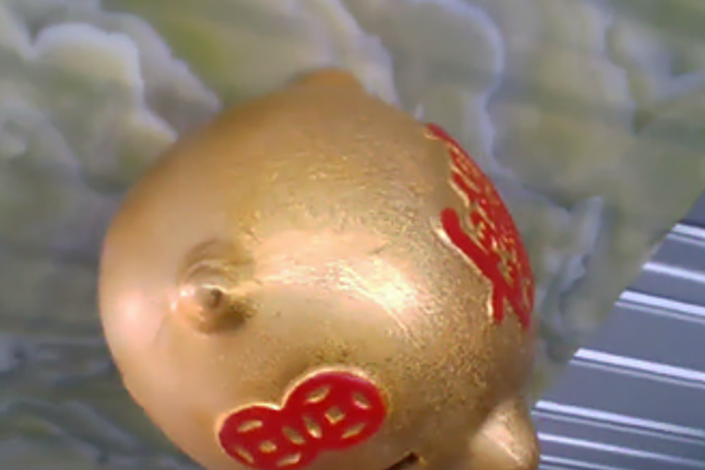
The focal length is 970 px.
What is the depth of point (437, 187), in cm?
27.0
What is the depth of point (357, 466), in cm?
28.5
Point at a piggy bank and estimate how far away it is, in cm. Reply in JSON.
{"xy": [314, 288], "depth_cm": 25.3}
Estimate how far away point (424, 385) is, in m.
0.269
